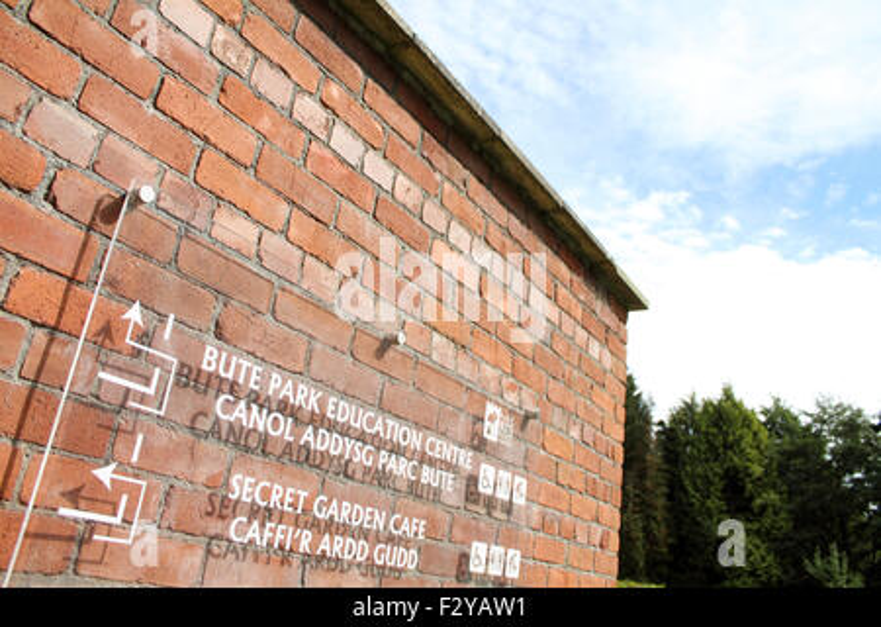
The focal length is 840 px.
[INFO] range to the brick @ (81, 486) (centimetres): 113.9
